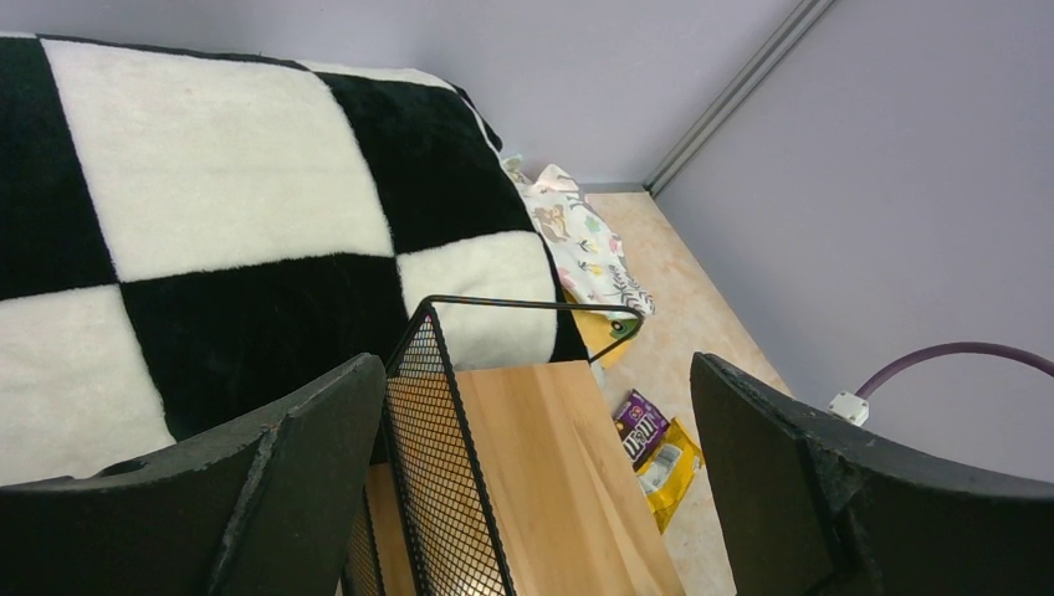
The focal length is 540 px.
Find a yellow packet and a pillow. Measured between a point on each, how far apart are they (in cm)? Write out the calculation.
Yellow packet: pixel (664, 474), depth ≈ 55.4 cm
Pillow: pixel (250, 198), depth ≈ 29.8 cm
Difference across the image ≈ 37.7 cm
Depth difference = 55.4 - 29.8 = 25.6 cm
Total distance = sqrt(difference across the image^2 + depth difference^2) = sqrt(37.7^2 + 25.6^2) = 45.6 cm
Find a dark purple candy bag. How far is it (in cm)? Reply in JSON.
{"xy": [641, 425], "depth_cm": 59.0}
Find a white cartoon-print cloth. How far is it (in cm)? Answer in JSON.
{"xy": [583, 242], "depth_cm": 72.6}
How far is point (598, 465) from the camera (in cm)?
34.3
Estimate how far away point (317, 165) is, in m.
0.333
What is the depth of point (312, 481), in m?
0.101
